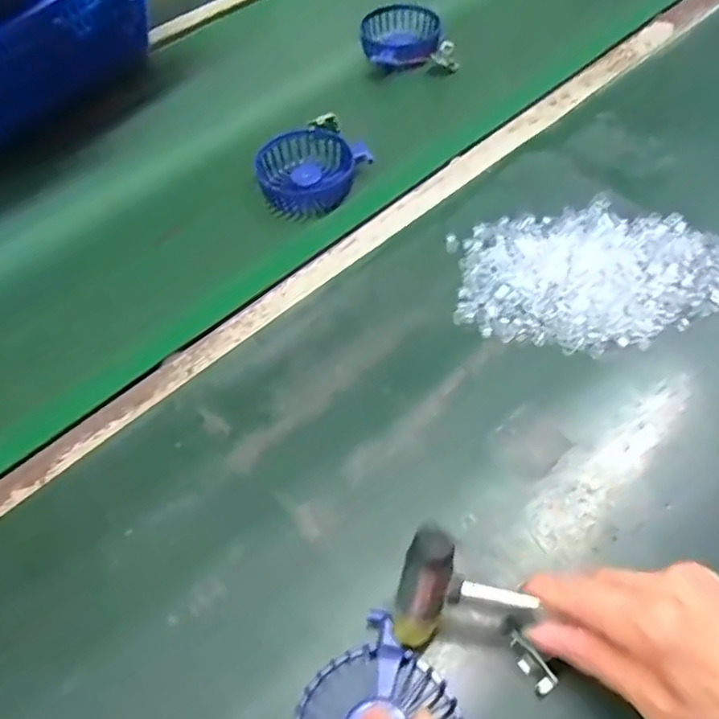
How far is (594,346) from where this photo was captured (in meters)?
0.447

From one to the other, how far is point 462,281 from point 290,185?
0.607ft

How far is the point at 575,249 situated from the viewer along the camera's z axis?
0.487m

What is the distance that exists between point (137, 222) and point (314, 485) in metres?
0.557

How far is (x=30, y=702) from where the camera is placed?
0.329 metres

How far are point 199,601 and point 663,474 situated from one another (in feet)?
0.969

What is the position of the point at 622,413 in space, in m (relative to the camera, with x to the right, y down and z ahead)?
(0.176, 0.036, 0.419)

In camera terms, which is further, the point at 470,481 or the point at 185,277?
the point at 185,277

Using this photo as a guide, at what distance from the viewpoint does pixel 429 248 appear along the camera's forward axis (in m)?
0.511

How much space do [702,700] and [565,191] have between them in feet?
1.370

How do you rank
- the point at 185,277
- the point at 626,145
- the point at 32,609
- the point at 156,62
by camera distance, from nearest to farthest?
the point at 32,609, the point at 626,145, the point at 156,62, the point at 185,277

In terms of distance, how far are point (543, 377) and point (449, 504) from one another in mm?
115

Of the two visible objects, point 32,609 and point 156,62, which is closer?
point 32,609

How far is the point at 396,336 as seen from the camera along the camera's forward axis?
1.518 ft

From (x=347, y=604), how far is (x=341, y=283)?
9.62 inches

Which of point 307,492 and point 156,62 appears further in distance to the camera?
point 156,62

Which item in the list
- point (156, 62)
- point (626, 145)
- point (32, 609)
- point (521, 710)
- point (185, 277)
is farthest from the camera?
point (185, 277)

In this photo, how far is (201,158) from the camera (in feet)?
2.763

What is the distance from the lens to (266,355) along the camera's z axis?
1.515 ft

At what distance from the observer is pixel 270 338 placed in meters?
0.471

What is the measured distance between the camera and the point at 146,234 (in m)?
0.825

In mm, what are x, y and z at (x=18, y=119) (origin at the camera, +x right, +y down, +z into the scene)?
(-370, -260, 678)

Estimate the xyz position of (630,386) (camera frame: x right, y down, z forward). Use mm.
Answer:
(187, 19, 430)
